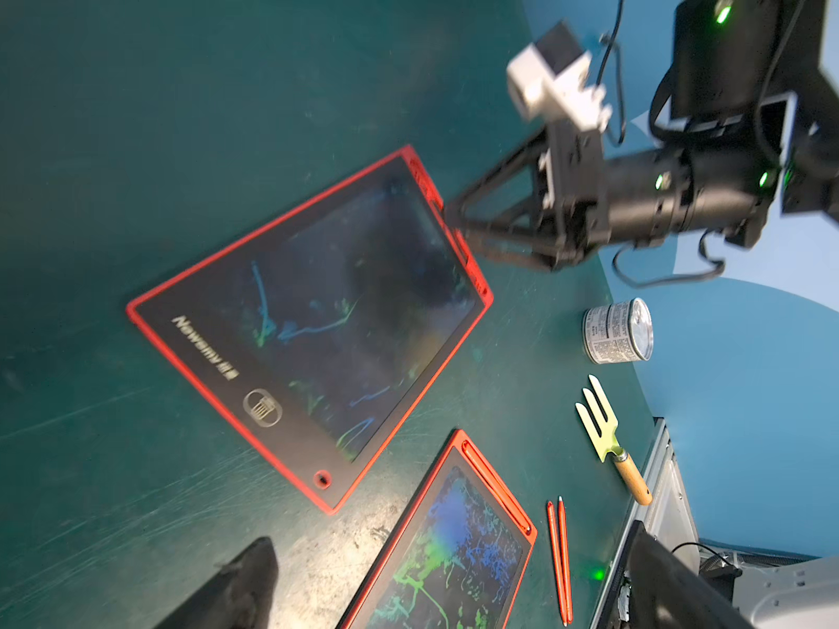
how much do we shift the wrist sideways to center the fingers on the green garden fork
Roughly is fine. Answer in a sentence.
To be in line with the green garden fork, the fingertips should slide 20 cm to the right.
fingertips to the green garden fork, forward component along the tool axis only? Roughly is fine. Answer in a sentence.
The along-axis distance from the fingertips to the green garden fork works out to 29 cm.
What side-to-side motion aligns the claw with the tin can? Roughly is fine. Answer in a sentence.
With respect to the gripper tips, the lateral displacement of the tin can is 19 cm to the right.
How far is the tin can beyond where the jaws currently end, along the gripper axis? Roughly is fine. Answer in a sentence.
Along the gripper's pointing direction, the tin can lies ahead of the fingertips by 32 cm.
